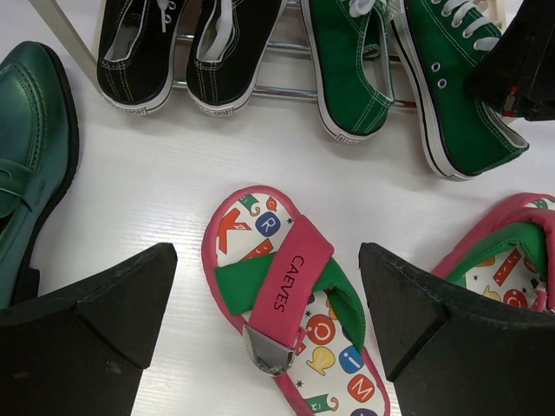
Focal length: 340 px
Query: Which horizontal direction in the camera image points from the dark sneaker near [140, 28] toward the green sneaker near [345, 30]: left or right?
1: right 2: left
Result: 1
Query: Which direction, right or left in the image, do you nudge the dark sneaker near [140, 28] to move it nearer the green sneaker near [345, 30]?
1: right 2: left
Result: 1
